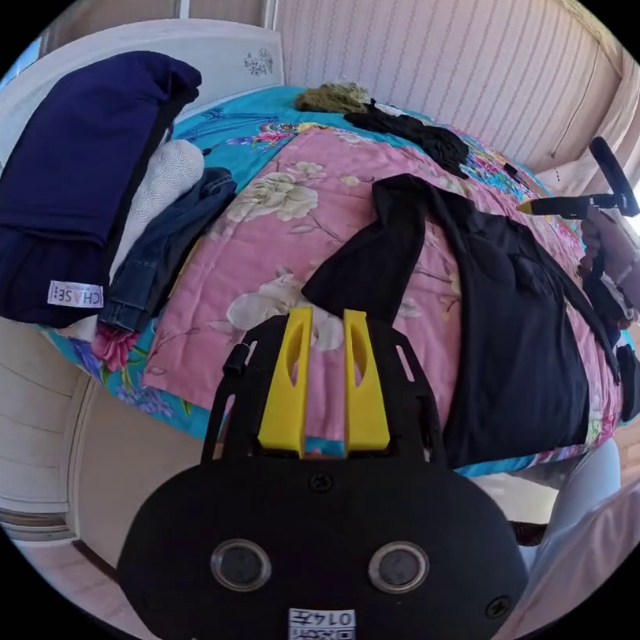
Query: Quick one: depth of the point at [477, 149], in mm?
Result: It's roughly 931 millimetres from the lens.
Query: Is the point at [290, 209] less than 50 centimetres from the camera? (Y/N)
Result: Y
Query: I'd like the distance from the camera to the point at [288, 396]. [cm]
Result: It's about 8 centimetres away.
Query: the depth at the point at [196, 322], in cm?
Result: Roughly 26 centimetres from the viewpoint.
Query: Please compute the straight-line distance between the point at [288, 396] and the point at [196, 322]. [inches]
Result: I'd say 9 inches.
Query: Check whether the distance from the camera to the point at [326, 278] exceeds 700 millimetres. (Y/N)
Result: N
